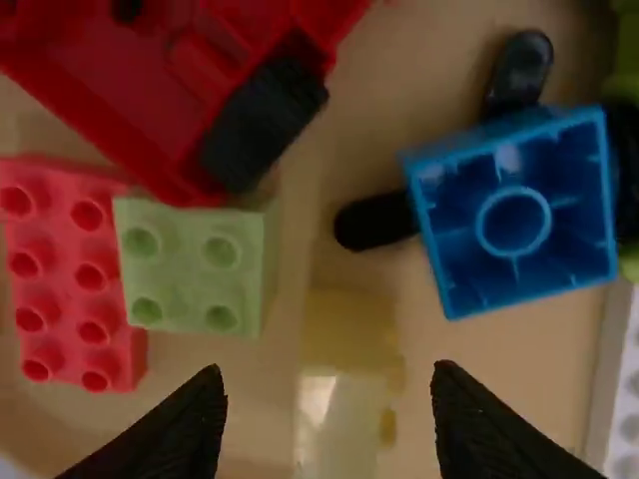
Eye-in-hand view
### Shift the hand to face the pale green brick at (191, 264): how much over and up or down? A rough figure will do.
31 mm left, 30 mm up

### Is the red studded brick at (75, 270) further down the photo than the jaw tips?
no

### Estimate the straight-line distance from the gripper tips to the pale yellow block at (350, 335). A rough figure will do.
14 mm

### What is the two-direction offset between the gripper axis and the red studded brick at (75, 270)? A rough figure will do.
65 mm left, 23 mm up

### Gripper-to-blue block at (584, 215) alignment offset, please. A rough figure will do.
47 mm right, 46 mm up

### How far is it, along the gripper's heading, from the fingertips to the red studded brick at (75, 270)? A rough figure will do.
15 mm

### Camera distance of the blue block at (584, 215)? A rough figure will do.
72 mm

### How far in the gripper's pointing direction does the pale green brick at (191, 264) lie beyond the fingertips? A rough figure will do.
6 mm

